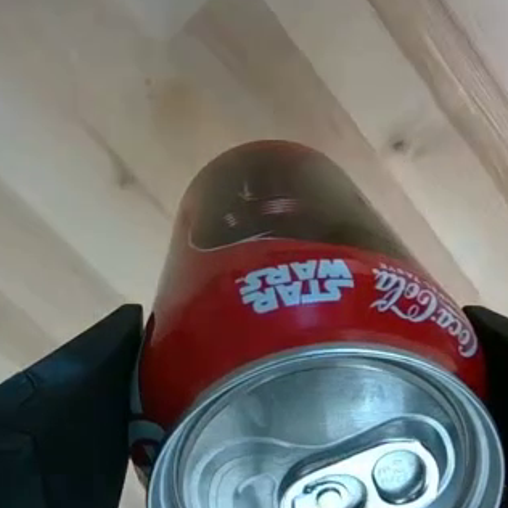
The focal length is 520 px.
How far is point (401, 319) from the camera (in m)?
0.076
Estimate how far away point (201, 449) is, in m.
0.075
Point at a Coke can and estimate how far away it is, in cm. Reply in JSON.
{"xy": [314, 433], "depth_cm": 7.6}
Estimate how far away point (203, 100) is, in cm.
21.4
